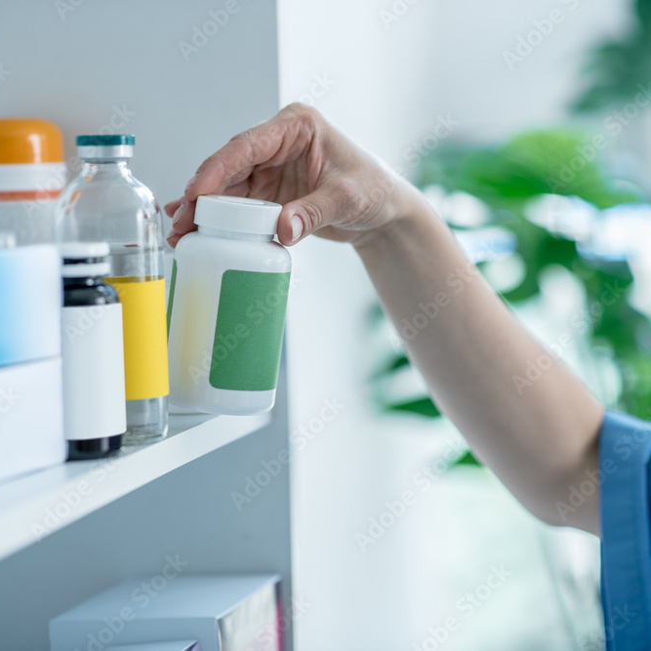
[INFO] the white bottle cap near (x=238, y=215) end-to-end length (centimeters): 3.8
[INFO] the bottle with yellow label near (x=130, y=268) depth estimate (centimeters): 62.2
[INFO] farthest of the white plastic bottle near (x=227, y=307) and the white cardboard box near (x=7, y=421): white plastic bottle
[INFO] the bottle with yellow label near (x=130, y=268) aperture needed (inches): 2.1
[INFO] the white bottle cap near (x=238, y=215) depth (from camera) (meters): 0.584
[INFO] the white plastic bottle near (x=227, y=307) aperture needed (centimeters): 5.4
